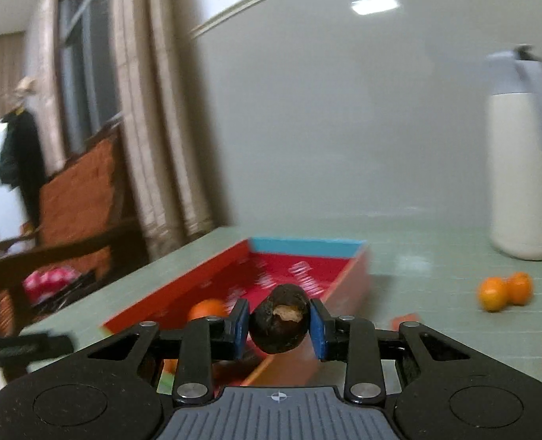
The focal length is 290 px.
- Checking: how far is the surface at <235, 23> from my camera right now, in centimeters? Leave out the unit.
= 59.2
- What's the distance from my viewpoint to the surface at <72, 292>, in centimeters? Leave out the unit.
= 71.8
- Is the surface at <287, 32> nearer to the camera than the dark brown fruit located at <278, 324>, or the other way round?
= dark brown fruit located at <278, 324>
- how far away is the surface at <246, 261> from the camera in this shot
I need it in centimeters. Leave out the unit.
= 38.9
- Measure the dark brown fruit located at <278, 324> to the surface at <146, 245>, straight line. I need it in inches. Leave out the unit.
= 30.3
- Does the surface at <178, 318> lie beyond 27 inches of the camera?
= nope
